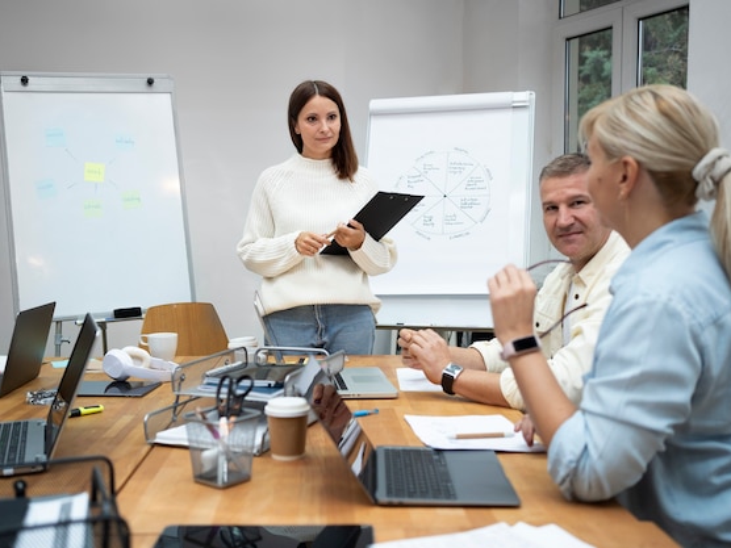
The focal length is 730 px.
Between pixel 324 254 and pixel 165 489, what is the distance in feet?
4.98

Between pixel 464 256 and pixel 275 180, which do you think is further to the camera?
pixel 464 256

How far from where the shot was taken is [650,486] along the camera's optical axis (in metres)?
1.14

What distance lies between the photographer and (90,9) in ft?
13.1

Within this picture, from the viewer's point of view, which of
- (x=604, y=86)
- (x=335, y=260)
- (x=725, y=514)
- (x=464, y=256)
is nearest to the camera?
(x=725, y=514)

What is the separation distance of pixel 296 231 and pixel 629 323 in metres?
1.70

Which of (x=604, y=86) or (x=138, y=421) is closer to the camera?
(x=138, y=421)

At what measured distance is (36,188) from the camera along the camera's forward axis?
3.23m

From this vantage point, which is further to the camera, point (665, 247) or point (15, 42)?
point (15, 42)

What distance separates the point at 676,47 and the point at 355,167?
177cm

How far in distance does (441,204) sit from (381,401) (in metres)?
1.72

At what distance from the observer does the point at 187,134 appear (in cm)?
414

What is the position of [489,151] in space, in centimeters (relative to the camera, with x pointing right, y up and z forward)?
(56, 55, 328)

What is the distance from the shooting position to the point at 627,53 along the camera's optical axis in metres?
3.66

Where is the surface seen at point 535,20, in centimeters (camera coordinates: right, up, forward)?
(93, 139, 399)

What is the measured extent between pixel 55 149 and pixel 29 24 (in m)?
1.14

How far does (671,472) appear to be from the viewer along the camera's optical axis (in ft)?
3.66

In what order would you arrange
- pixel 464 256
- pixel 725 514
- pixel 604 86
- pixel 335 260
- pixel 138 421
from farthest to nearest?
pixel 604 86 > pixel 464 256 > pixel 335 260 > pixel 138 421 > pixel 725 514

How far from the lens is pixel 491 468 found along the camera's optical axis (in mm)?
1226

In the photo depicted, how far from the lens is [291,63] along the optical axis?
4.20 m

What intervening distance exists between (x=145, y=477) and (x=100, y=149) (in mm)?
2474

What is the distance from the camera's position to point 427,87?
4.35m

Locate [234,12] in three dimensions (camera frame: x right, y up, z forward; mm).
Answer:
(-749, 1497, 4136)
